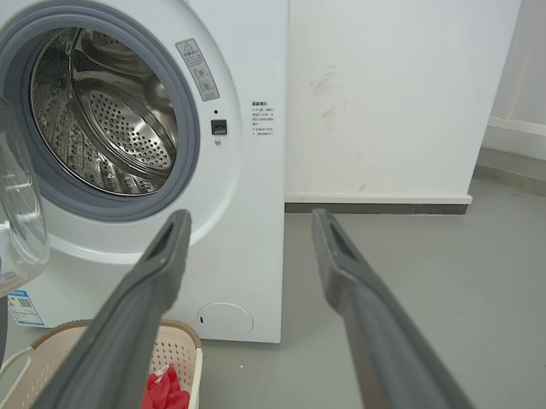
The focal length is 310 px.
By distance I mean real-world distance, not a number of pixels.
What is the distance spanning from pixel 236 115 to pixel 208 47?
0.094 metres

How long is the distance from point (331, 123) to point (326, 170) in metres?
0.166

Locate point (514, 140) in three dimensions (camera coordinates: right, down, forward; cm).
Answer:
(110.4, -29.6, 149.6)

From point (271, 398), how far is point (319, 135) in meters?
0.770

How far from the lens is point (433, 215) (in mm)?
1175

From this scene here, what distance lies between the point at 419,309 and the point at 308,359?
317 millimetres

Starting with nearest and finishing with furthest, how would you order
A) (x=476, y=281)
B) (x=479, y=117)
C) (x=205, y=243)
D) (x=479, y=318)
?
(x=205, y=243)
(x=479, y=318)
(x=476, y=281)
(x=479, y=117)

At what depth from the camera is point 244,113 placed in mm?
422

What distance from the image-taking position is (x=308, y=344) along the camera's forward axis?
691 mm

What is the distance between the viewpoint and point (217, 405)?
570 millimetres

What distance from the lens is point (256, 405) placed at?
0.573 metres

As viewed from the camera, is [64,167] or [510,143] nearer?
[64,167]

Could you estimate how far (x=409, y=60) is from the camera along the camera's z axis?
0.932 meters

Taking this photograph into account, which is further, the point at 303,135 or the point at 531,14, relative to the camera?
the point at 531,14

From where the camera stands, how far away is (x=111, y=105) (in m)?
0.810

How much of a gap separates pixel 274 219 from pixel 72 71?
70.5 cm

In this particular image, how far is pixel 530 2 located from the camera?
1214mm

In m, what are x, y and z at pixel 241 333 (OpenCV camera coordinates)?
(-0.069, 0.269, 0.644)

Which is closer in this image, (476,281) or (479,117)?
(476,281)

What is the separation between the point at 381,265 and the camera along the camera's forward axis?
93.1 cm

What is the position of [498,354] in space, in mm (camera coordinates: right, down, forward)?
(472, 317, 679)

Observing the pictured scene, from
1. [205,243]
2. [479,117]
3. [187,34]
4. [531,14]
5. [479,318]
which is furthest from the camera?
[531,14]

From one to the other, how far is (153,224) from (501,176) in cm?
148.5
